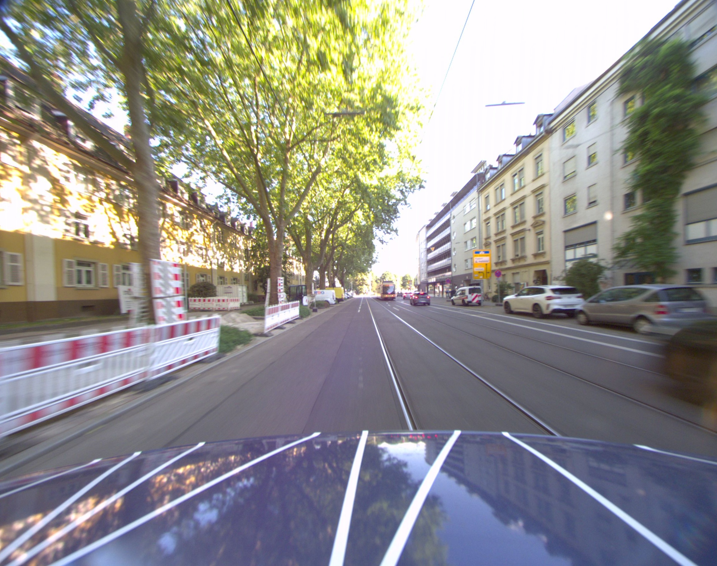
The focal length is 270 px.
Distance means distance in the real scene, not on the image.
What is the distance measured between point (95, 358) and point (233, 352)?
4157mm

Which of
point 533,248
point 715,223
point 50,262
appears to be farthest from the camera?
point 533,248

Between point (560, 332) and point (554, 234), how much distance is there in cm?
1590

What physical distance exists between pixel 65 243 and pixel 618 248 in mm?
30666

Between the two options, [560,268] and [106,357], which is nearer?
[106,357]

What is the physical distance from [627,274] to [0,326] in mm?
32795

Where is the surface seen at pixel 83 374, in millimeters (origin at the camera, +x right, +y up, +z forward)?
(-3745, -1260, 3766)

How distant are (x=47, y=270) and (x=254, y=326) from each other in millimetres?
11768

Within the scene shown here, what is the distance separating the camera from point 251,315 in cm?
1718

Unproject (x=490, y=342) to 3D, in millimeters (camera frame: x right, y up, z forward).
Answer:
(4036, -1820, 8124)

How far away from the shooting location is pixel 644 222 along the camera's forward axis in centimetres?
1336

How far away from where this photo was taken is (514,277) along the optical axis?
92.3 ft

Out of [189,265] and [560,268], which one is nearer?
[560,268]

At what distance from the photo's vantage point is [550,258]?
22.5 m

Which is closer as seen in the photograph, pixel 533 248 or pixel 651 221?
pixel 651 221

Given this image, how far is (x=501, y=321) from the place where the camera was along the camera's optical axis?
1303cm

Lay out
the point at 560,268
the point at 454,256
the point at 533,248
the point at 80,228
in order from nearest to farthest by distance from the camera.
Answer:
the point at 80,228
the point at 560,268
the point at 533,248
the point at 454,256

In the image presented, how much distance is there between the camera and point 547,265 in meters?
22.8

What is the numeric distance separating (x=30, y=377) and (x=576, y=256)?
2586cm

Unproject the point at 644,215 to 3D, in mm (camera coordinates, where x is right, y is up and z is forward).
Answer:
(13860, 3263, 12960)

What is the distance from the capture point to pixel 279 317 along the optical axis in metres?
12.5

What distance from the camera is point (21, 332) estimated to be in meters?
11.2

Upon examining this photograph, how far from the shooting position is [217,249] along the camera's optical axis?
33.4 metres
